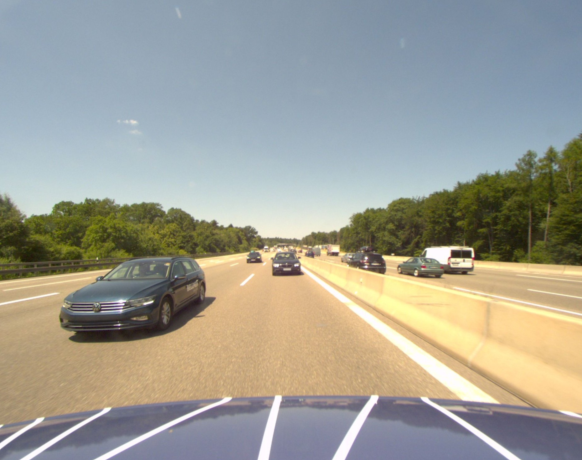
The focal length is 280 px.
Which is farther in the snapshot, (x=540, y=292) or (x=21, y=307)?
(x=540, y=292)

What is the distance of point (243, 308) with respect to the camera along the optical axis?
8090mm

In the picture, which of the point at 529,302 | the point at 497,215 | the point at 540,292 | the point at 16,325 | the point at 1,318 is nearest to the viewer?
the point at 16,325

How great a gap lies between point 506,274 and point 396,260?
14.0m

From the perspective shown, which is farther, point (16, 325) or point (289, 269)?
point (289, 269)

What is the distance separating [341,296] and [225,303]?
393 cm

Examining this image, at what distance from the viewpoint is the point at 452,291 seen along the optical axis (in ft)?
43.3

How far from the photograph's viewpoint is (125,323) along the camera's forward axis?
475 centimetres

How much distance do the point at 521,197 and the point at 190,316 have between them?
73029mm

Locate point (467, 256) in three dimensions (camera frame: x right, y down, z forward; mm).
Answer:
(12373, 1955, 20681)

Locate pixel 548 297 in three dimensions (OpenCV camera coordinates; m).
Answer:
(10.51, 2.84, 12.03)

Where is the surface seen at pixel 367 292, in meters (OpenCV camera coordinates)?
(2.13, 1.79, 8.09)

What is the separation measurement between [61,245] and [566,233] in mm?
74375

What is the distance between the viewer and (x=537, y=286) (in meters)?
16.1

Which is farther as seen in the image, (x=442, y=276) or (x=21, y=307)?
(x=442, y=276)

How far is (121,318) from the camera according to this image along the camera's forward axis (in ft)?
15.8

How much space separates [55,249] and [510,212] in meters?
82.6

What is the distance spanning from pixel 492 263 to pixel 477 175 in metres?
71.9

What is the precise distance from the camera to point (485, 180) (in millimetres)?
77130

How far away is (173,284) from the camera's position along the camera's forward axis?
6.28m

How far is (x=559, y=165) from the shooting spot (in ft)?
183

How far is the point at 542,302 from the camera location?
35.4 ft

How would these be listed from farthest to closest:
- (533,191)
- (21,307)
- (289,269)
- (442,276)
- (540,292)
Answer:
(533,191) → (289,269) → (442,276) → (540,292) → (21,307)
